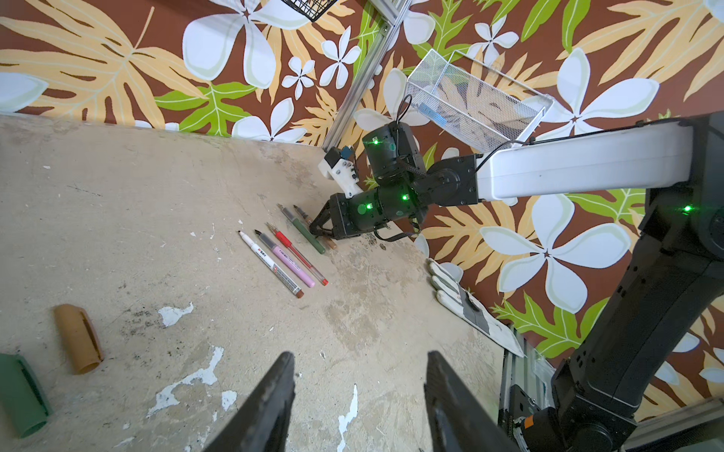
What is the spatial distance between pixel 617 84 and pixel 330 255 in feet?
2.052

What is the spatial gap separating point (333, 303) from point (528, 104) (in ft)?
1.892

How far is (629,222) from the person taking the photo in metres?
0.504

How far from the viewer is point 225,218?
1.258 feet

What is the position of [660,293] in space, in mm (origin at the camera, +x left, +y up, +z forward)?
(-311, -68, 262)

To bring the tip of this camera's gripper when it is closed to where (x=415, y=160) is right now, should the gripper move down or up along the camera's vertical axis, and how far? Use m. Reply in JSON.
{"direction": "up", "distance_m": 0.133}

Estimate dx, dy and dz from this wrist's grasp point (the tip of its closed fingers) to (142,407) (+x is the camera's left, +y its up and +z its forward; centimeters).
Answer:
(17.3, -8.7, 10.6)

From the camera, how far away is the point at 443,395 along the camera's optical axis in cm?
7.8

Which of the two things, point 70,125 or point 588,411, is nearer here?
point 588,411

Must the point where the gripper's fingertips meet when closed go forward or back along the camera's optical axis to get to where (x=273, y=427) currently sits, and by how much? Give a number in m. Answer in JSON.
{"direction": "back", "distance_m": 0.022}

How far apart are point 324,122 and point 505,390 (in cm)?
76.9

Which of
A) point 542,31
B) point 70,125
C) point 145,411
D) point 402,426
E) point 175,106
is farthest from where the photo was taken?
point 542,31

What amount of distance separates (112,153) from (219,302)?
263 mm

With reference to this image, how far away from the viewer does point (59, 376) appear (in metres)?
0.189

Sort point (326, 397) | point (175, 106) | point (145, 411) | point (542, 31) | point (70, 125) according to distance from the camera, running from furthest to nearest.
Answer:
point (542, 31), point (175, 106), point (70, 125), point (326, 397), point (145, 411)

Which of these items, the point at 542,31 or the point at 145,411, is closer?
the point at 145,411

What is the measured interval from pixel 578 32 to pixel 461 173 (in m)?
0.471

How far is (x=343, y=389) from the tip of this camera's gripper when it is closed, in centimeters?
24.5

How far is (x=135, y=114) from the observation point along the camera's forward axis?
17.22 inches

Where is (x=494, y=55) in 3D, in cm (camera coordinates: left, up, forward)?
(-30.9, 36.4, 58.5)

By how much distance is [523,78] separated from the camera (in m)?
0.562

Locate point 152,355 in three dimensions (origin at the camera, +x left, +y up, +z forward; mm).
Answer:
(186, -111, 226)

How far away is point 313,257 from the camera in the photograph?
1.409ft

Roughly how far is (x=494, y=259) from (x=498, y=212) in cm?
11.5

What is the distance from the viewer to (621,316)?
29.1 cm

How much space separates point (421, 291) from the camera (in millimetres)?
538

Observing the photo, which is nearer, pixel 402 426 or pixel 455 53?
pixel 402 426
